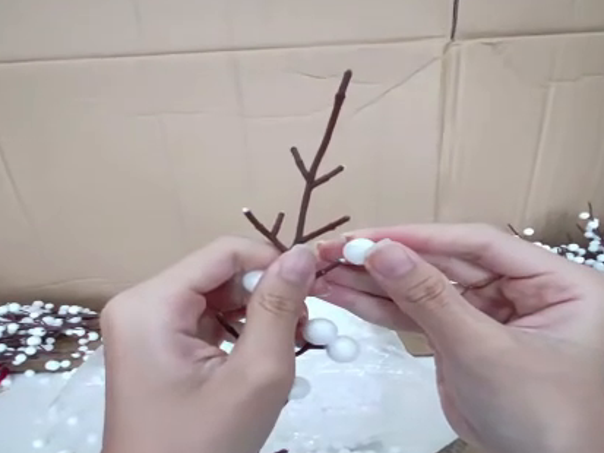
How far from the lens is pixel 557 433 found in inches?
5.13

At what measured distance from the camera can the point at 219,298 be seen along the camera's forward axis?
0.547ft

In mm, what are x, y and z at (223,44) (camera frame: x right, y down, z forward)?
(-89, -271, 565)

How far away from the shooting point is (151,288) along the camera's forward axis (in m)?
0.130

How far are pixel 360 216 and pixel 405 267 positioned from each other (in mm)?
516

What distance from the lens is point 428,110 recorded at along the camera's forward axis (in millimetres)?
611

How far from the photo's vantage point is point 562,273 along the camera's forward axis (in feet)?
0.485

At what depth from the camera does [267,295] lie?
142mm

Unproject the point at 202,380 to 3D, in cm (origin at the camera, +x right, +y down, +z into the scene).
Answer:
(-2.8, 5.7, 12.4)

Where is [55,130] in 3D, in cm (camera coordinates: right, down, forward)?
(-30.1, -15.4, 58.5)

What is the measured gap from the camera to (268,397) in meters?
0.123

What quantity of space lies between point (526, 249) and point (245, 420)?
10.9cm

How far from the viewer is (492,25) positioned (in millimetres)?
588

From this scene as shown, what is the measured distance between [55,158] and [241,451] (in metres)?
0.594

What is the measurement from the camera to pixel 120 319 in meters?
0.123
